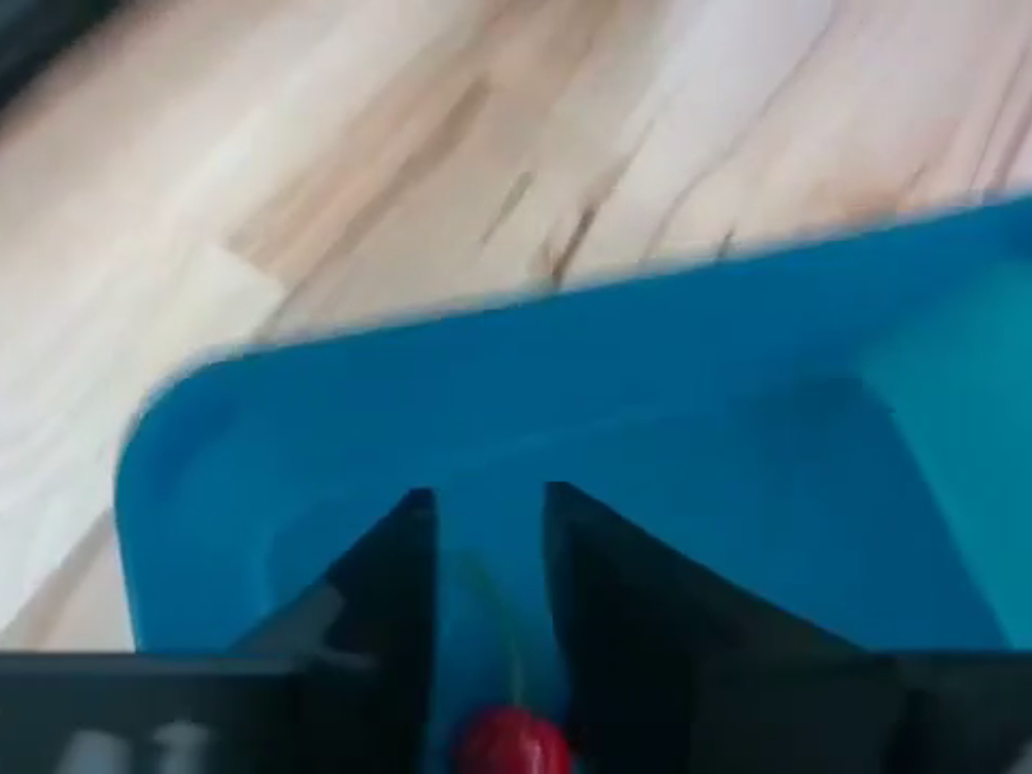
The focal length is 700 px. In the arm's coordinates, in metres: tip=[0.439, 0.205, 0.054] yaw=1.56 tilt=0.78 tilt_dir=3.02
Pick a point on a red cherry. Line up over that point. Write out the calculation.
Red cherry: at (512, 742)
Spot straight below the gripper: (444, 571)
Gap right in the image ≈ 0.011 m
Gap up in the image ≈ -0.034 m
Image right, in the arm's axes = (cos(yaw), sin(yaw)) = (cos(1.56), sin(1.56)) = (0.011, 1.000)
Image up, in the arm's axes = (-sin(yaw), cos(yaw)) = (-1.000, 0.011)
Move = gap right * image right + gap up * image up = 0.011 * (0.011, 1.000) + (-0.034) * (-1.000, 0.011) = (0.034, 0.011) m
Goal = tip + move = (0.439, 0.205) + (0.034, 0.011) = (0.473, 0.216) m
Distance to move = sqrt(0.034^2 + 0.011^2) = 0.036 m
Lined up before moving (within 0.02 m)? 0.036 >= 0.02, so no
